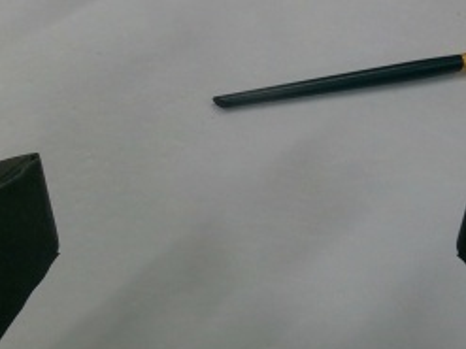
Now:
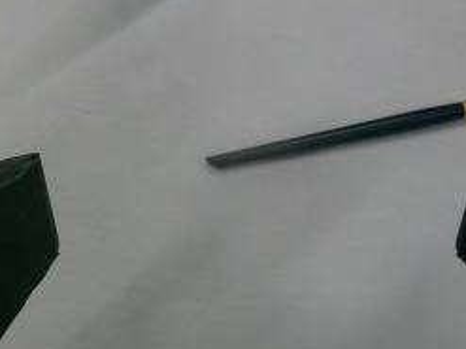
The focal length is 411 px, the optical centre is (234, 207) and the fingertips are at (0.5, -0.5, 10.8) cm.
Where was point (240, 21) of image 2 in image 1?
out of view
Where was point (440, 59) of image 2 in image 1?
[441, 15]
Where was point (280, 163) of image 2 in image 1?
[284, 106]
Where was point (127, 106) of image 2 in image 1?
[135, 49]
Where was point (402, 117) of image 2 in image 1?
[404, 66]
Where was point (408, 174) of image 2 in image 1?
[408, 121]
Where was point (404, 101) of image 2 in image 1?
[405, 52]
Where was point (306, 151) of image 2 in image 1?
[310, 95]
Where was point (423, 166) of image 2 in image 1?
[422, 114]
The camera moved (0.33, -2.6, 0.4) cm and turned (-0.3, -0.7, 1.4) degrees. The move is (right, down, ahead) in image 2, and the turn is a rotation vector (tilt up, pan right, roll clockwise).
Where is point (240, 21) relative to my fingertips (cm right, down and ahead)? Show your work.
Match in image 1: out of view, so can't triangulate
Estimated depth ~ 18.7 cm
Right of the camera = (x - centre x) * depth / focal length = (240 - 234) * 18.7 / 411 = 0.3 cm
Down from the camera = (y - centre y) * depth / focal length = (21 - 207) * 18.7 / 411 = -8.5 cm
Offset = (right, down, depth) - fingertips = (0.3, -8.5, 18.7) - (0.5, -0.5, 10.8) = (-0.2, -8.0, 7.9) cm
Would closing now pinch that exact spot? no
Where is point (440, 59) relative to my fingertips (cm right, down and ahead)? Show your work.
Match in image 1: (441, 15)
Lens distortion: small
Without the rotation = (441, 15) rotated by (0.3, 0.7, -1.4) degrees = (443, 6)
Shift in y = 6 - 59 = -53 px
Pixels from centre = 6 - 207 = -201 px
Depth = (focal length * move down - pixels from centre * move ahead) / shift = (411 * (-2.6) - (-201) * 0.4) / (-53) = (-1068.6 - (-80.4)) / (-53) = -988.2 / (-53) = 18.6 cm
Right of the camera = (x - centre x) * depth / focal length = (440 - 234) * 18.6 / 411 = 9.3 cm
Down from the camera = (y - centre y) * depth / focal length = (59 - 207) * 18.6 / 411 = -6.7 cm
Offset = (right, down, depth) - fingertips = (9.3, -6.7, 18.6) - (0.5, -0.5, 10.8) = (8.8, -6.2, 7.8) cm
Would closing now pinch that exact spot? no
